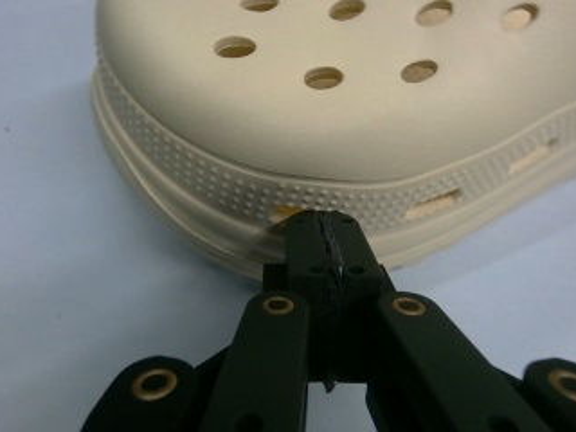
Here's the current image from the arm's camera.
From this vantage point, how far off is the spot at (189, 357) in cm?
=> 12.3 cm
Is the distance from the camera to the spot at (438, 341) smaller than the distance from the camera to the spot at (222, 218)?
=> Yep
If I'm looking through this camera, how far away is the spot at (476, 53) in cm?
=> 9.7 cm
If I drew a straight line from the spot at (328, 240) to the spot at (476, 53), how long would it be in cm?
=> 6.0 cm
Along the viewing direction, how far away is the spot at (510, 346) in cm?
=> 13.7 cm
